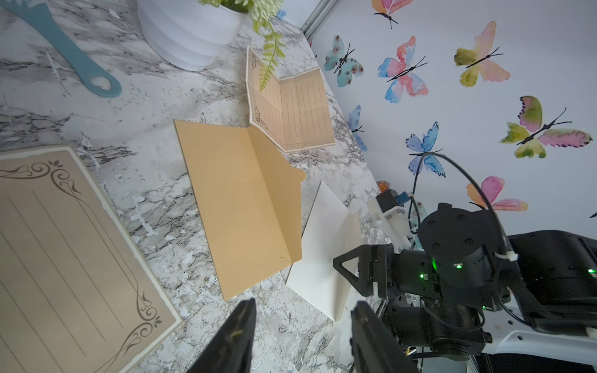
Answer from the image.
(1) what's the side-to-side gap from the fingers to the flat lined letter paper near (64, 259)
No need to be exact.
Solution: 19 cm left
(2) distance left right from fingers to the tan envelope near (233, 200)? No need to be exact.
Solution: 9 cm left
(3) how far ahead along the gripper direction is the flat lined letter paper
No need to be exact.
Solution: 6 cm
(4) Sideways adjustment for the white envelope near (322, 245)? No need to be exact.
Solution: 4 cm right
(5) gripper pushed 50 cm where it points... still short of the white envelope near (322, 245)?
Solution: No
